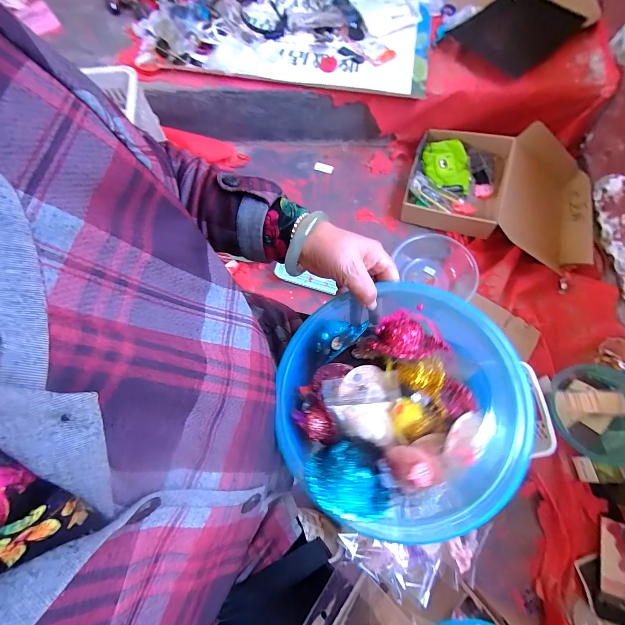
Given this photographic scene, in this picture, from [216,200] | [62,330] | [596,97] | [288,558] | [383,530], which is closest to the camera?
[62,330]

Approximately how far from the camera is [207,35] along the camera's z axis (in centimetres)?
92.9

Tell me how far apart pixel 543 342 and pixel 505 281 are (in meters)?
0.19

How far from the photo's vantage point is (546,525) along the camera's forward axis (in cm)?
68.2

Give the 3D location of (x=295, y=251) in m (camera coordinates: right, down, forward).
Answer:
(-0.017, -0.063, 0.300)

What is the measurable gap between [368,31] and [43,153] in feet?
3.83

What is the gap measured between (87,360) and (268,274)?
30.95 inches

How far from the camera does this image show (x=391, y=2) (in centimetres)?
91.2

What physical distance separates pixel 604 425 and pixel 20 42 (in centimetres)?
112.0

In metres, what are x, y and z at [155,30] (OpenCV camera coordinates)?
(-0.544, -0.976, 1.019)

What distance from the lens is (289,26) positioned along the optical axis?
930 millimetres

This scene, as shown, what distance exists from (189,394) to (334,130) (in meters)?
1.06

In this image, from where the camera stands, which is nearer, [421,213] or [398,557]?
[398,557]

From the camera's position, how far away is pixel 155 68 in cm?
96.2

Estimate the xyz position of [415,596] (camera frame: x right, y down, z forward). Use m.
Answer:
(0.164, 0.451, 0.467)

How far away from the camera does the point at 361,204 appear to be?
3.292ft

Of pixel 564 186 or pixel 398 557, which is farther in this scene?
pixel 564 186

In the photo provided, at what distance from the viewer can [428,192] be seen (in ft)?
2.99

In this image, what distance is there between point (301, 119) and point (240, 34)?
387 millimetres

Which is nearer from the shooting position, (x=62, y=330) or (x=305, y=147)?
(x=62, y=330)

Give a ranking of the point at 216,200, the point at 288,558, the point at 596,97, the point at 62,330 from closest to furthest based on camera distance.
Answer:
the point at 62,330 → the point at 216,200 → the point at 288,558 → the point at 596,97

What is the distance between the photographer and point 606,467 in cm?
67.7

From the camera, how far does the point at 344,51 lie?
0.92 m
